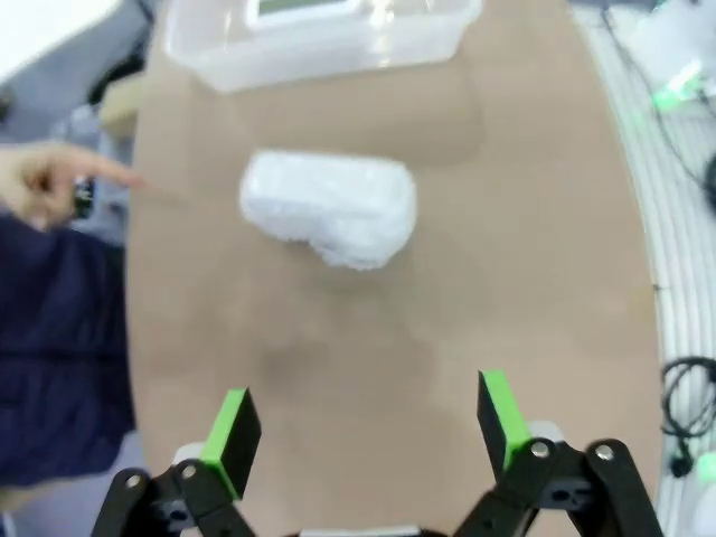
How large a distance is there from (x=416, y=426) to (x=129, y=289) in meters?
0.351

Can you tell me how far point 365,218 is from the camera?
1.062ft

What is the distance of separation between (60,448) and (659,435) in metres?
0.733

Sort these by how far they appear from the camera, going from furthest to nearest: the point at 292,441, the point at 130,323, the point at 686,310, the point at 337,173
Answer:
the point at 686,310 > the point at 130,323 > the point at 292,441 > the point at 337,173

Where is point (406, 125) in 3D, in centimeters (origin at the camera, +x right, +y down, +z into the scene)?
(4.9, -16.0, 41.7)

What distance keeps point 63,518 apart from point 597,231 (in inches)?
88.27

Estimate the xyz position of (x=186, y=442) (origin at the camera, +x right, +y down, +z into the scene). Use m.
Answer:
(-0.190, 0.183, 0.388)

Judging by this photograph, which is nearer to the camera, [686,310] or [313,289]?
[313,289]

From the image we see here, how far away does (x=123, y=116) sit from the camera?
1223 mm

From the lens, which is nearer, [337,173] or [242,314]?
[337,173]

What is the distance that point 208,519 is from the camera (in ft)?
0.258

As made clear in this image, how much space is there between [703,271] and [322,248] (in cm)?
60.6

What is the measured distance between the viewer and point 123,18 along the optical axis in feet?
5.204

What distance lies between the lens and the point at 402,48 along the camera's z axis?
0.381m

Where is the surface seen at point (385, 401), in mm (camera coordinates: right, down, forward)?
(23, 123, 381)

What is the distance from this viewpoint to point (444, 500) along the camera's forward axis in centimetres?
36.2

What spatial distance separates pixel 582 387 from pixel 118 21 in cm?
244.5

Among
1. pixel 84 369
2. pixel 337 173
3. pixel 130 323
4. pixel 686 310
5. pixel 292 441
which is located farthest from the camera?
pixel 686 310

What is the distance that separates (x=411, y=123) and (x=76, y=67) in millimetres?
2164

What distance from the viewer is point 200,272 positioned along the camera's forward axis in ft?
1.352

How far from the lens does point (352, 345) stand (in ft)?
1.280

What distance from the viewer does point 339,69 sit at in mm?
419

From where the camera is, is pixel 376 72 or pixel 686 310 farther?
pixel 686 310
